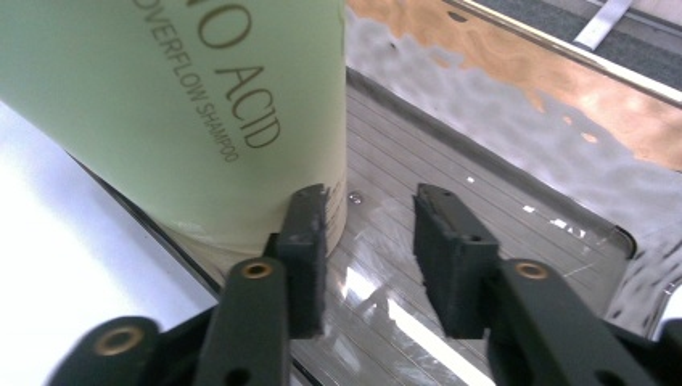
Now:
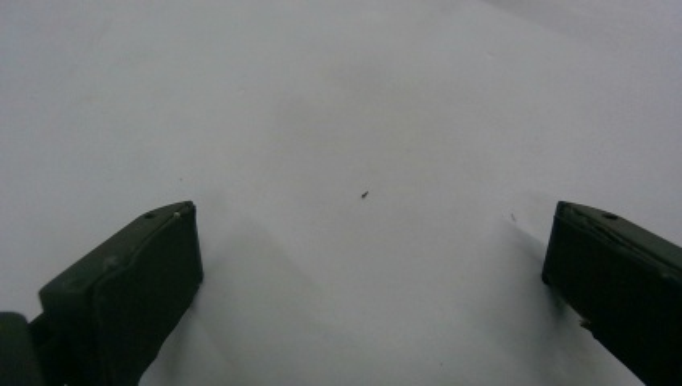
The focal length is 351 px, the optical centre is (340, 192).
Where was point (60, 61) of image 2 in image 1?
out of view
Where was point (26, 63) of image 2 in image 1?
out of view
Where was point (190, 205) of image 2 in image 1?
on the gripper
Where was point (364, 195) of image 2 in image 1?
out of view
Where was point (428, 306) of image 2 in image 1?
out of view
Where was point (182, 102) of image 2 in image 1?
out of view
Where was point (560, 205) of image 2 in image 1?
on the gripper
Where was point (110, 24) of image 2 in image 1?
out of view
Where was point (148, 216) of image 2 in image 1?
on the gripper
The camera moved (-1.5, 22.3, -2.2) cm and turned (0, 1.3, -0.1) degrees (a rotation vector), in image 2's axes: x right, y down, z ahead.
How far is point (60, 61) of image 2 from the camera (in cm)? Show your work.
Same point in image 1: out of view, so can't triangulate
Estimated depth: about 13.2 cm
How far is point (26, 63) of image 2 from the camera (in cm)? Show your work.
Same point in image 1: out of view, so can't triangulate
Estimated depth: about 13.2 cm
